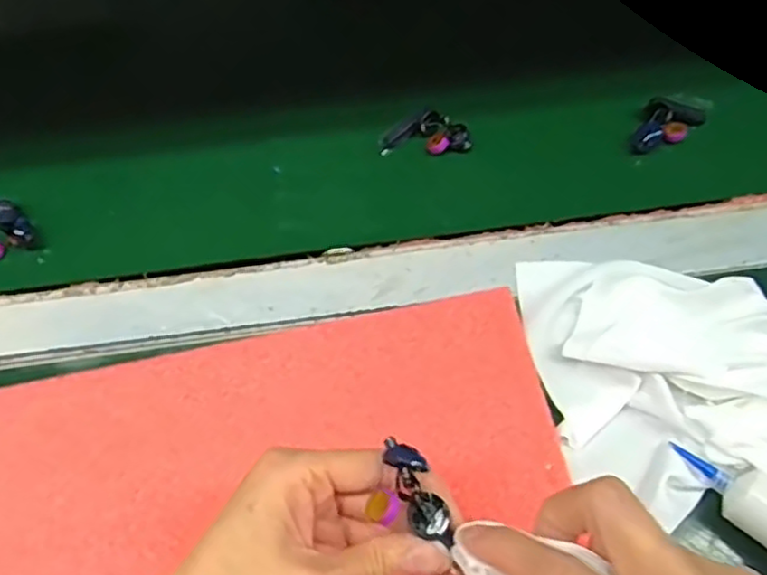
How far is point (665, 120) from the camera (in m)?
0.389
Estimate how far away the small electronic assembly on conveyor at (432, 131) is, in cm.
39.5
